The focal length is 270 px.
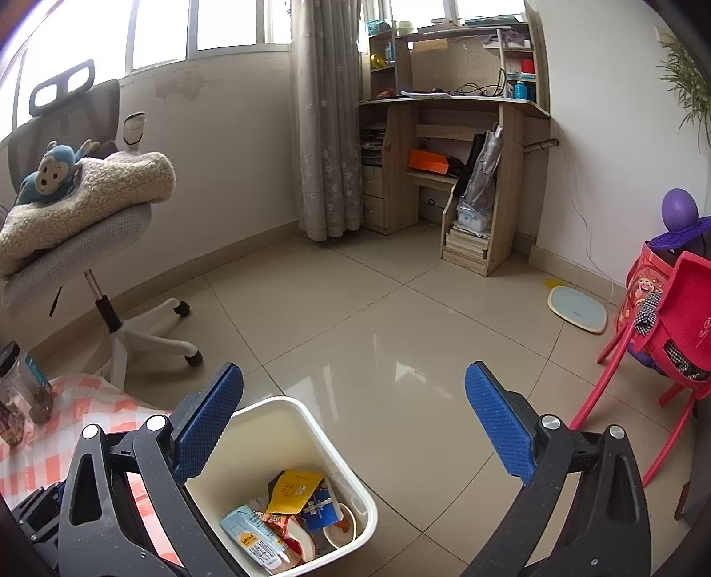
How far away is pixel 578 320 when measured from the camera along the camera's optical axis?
0.749 metres

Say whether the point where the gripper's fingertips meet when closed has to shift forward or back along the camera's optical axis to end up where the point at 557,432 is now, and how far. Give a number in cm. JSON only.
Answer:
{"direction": "back", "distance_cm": 7.4}

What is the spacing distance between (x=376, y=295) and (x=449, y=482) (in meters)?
0.688

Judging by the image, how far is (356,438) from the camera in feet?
1.790

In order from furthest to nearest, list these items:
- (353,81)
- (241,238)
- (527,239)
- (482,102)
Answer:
(241,238) → (527,239) → (353,81) → (482,102)

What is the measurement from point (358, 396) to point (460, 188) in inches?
34.73

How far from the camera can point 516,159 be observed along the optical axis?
0.885 metres

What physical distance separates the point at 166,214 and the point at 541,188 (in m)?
1.717

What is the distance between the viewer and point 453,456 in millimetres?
481

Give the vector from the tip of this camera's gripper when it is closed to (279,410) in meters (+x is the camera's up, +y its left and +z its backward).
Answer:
(-0.126, 0.103, -0.206)

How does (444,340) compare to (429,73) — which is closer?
(444,340)

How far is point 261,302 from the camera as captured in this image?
3.290ft

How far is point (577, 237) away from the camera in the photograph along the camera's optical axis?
2.843ft

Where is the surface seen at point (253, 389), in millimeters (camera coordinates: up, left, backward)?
(-267, 272, -663)

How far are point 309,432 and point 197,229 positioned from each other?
46.65 inches

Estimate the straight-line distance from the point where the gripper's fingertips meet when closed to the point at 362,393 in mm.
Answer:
568

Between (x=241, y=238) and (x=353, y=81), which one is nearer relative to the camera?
(x=353, y=81)

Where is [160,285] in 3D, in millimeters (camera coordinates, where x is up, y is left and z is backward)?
(22, 953, -1096)

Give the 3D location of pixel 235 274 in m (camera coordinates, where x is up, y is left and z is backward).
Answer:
(0.070, 0.556, -1.189)

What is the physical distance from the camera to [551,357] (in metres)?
0.659

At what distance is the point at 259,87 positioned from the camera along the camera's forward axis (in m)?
1.020

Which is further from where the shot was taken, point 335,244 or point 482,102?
point 335,244

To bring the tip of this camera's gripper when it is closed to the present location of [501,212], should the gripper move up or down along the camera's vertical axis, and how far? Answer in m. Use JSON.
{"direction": "up", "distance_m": 0.338}

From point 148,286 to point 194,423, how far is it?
1375 millimetres

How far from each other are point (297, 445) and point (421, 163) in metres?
1.350

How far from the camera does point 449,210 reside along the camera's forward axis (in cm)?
108.7

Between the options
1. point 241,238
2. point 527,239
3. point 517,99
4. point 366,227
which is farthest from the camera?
point 366,227
